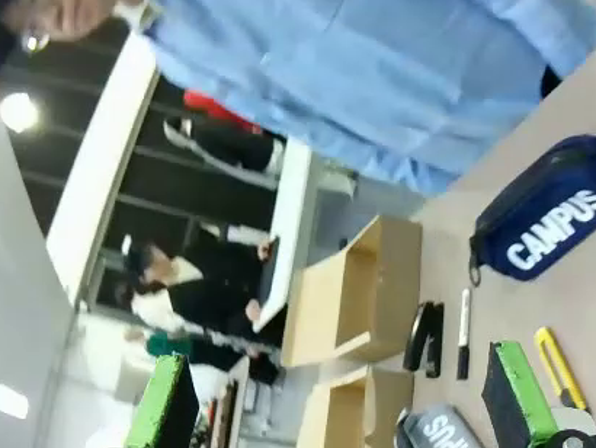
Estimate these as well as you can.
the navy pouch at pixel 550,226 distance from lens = 55 centimeters
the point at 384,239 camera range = 95 centimeters
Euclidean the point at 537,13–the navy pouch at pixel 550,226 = 31 centimeters
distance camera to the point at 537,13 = 65 centimeters
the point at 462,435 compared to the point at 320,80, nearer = the point at 462,435
